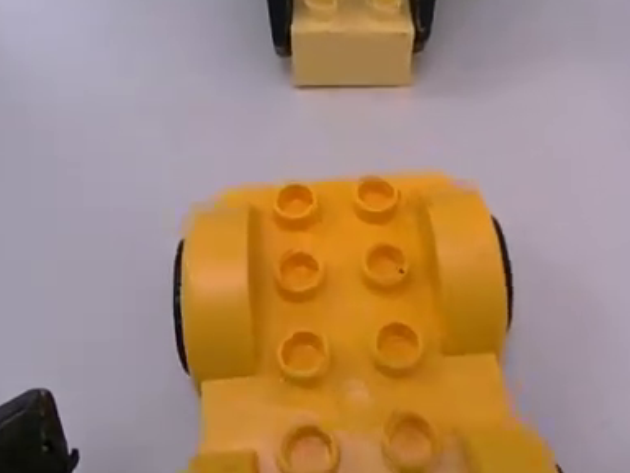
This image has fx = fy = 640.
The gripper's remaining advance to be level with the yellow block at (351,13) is 0.105 m.
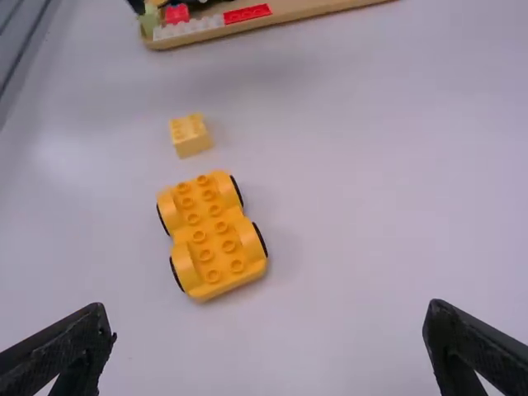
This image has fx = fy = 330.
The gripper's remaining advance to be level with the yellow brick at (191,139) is 0.213 m.
